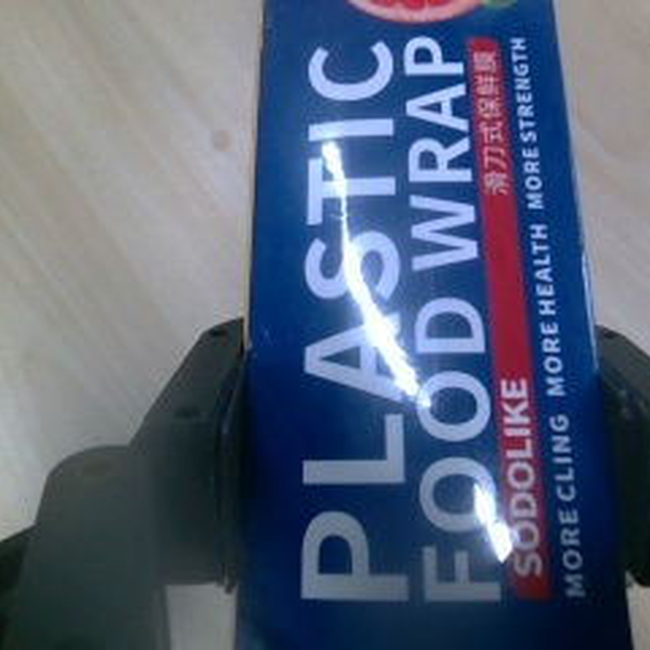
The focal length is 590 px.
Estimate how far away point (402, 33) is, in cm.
8.4
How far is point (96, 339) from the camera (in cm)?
16.2
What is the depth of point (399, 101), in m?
0.081
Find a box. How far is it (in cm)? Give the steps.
Pixel: (429, 480)
Edge pixels: (247, 325), (591, 325)
Size in the image = 591 - 247 = 344 px
Actual size ≈ 4.3 cm
Distance from the camera = focal length * actual size / size in the image = 590 * 4.3 / 344 = 7.4 cm
